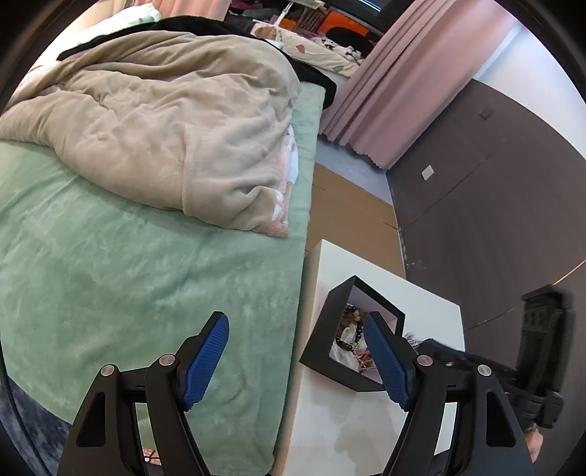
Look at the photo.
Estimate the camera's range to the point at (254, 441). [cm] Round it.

18 centimetres

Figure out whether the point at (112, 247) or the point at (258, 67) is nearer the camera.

the point at (112, 247)

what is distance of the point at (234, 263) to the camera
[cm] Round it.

28 centimetres

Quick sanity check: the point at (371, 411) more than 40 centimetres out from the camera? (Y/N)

N

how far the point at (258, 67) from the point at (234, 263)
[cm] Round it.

44 centimetres

